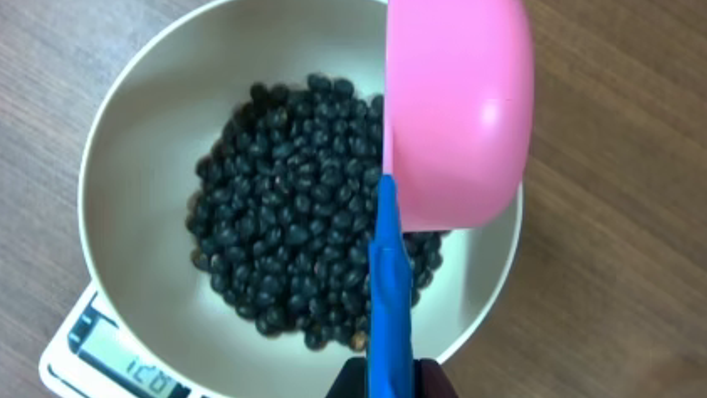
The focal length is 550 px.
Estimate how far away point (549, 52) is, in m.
0.337
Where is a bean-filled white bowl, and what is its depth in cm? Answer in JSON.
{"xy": [279, 32], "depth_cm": 24.5}
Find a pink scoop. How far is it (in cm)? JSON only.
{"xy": [459, 37], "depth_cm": 13.0}
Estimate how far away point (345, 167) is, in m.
0.257
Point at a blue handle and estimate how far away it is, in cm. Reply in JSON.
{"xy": [392, 382], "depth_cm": 7.3}
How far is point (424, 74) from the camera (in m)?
0.129
